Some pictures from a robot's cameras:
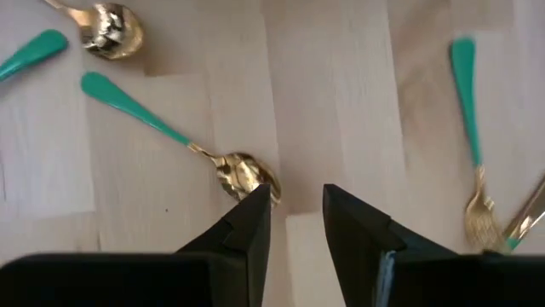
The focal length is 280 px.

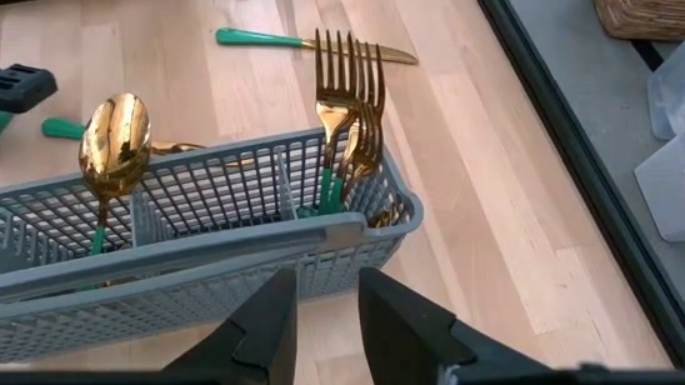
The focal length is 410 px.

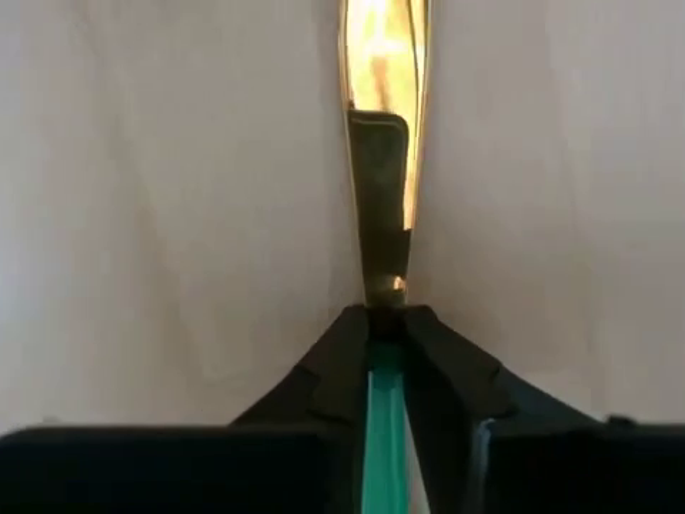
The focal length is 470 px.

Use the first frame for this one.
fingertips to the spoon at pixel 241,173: 9 cm
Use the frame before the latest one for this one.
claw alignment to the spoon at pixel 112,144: Left: 12 cm; up: 1 cm
